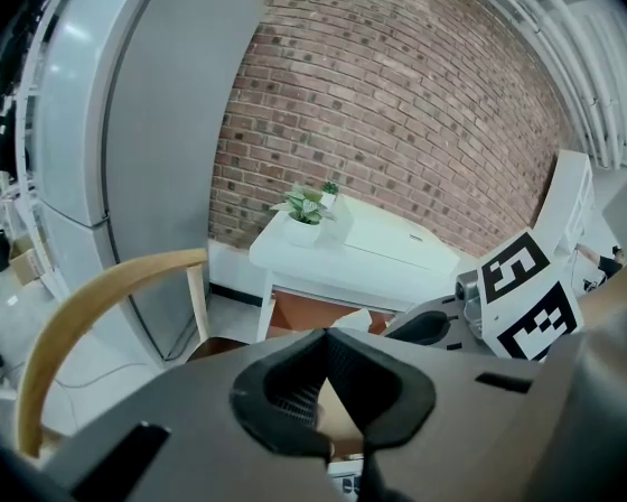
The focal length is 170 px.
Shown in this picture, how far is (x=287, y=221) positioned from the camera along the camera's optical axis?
0.256 metres

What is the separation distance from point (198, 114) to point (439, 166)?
105.9cm

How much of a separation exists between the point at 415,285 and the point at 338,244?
0.169 m

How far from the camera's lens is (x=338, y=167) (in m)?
0.709

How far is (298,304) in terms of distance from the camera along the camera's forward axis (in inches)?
14.20

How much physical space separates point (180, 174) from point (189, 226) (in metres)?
0.233

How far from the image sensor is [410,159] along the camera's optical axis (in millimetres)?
672

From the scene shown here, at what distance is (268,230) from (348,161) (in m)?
0.594

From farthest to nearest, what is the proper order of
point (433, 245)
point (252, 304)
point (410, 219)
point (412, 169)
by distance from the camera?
point (252, 304) → point (410, 219) → point (412, 169) → point (433, 245)

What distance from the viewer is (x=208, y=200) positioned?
0.711 meters

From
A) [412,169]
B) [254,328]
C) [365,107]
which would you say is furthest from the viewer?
[254,328]

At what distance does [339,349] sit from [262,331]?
0.810 feet

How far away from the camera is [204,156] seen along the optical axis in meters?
0.557

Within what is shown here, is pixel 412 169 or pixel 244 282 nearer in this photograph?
pixel 412 169

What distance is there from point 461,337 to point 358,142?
2.568ft

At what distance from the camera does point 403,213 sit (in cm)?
79.9

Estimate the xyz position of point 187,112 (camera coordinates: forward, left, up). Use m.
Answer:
(0.364, 0.393, 0.418)

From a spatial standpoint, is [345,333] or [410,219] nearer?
[345,333]

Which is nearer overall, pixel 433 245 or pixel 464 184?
pixel 433 245

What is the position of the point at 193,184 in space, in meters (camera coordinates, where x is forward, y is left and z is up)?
(0.555, 0.465, 0.252)

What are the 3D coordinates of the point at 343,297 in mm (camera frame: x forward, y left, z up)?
(324, -58, -92)

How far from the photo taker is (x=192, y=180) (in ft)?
1.769

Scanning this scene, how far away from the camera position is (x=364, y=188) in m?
0.750
